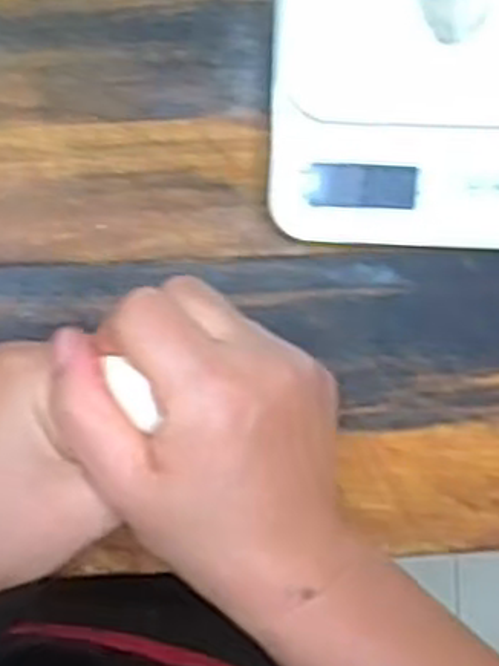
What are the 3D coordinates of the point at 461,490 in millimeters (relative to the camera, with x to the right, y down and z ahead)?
(106, 78, 546)

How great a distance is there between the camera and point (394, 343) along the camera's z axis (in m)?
0.54

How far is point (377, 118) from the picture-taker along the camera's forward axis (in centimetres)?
49.6

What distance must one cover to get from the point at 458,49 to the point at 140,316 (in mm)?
241

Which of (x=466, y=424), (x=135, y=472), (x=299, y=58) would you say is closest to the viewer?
(x=135, y=472)

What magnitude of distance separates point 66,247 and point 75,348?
0.17 m

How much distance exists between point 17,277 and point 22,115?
8.0 cm

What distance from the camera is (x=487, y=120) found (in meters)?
0.50

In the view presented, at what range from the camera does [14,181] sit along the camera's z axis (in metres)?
0.50

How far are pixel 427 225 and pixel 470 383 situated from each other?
0.09 meters

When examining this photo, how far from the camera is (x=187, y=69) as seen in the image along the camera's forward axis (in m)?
0.51

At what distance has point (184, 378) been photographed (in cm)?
32.8

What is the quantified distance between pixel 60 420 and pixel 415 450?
0.24 m

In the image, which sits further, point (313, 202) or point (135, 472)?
point (313, 202)

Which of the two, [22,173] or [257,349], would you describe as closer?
[257,349]

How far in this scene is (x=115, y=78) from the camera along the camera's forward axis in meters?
0.50

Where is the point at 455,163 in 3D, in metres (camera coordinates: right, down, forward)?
(0.098, -0.082, 0.502)

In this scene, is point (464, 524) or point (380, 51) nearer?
point (380, 51)

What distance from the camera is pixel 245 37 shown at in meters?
0.51

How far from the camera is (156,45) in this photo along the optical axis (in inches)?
19.89

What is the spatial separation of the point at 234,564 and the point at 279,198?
0.21 metres

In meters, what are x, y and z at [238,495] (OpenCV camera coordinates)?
(-0.004, 0.050, 0.337)

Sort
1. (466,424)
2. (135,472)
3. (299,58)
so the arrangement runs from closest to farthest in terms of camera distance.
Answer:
(135,472) < (299,58) < (466,424)
